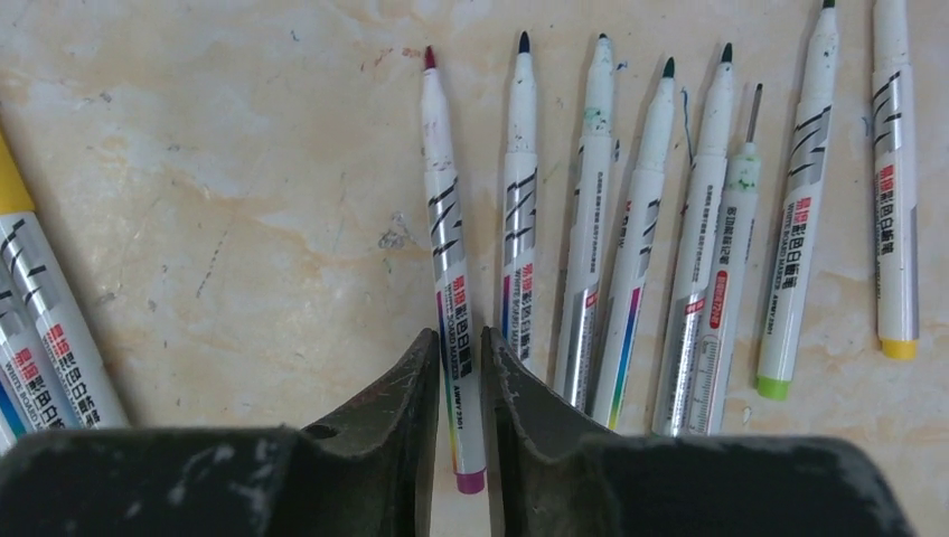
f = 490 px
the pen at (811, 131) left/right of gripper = Right.
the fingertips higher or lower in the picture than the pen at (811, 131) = Lower.
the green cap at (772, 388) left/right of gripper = Right.
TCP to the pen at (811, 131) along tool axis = 2.1 in.
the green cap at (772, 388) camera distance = 6.4 in.
